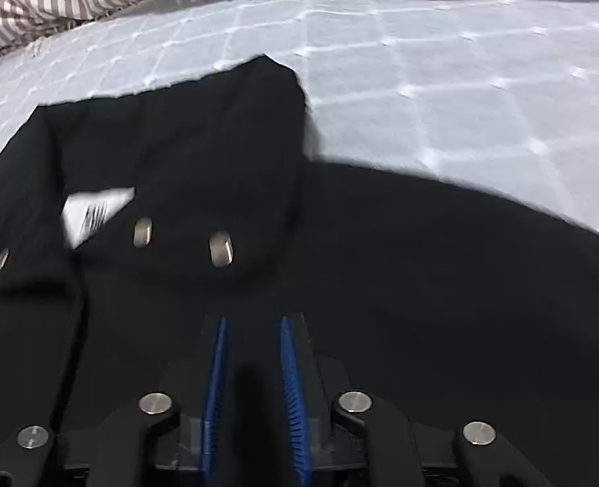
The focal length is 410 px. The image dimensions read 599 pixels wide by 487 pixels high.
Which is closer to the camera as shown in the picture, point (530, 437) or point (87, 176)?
point (530, 437)

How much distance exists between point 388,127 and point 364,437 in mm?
190

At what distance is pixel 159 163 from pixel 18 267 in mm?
102

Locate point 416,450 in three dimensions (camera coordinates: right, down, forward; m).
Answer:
(0.022, 0.038, 0.066)

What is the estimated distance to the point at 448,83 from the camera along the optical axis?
244mm

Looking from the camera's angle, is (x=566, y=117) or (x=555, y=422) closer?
(x=555, y=422)

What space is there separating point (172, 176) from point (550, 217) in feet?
0.592

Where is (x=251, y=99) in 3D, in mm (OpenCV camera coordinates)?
(-27, -82, 220)

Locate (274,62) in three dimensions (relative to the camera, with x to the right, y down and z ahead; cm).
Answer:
(-1.4, -11.4, 23.8)

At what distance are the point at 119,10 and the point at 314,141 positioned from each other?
44.7cm

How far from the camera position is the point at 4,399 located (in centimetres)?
14.7

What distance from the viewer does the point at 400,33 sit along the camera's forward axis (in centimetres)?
29.3

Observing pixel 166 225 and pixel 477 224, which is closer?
pixel 477 224

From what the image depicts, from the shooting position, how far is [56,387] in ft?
0.486

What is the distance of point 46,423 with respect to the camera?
0.454 ft

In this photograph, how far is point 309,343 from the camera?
0.103 metres

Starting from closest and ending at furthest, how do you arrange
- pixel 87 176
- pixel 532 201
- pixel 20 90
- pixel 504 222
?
pixel 504 222 < pixel 532 201 < pixel 87 176 < pixel 20 90

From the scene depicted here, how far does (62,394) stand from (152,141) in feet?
0.510

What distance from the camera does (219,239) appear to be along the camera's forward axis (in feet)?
0.569

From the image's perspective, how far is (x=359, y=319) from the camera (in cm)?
14.5

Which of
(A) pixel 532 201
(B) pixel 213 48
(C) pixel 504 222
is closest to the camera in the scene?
(C) pixel 504 222

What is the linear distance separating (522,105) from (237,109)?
0.586 ft

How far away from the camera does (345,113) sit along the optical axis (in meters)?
0.240
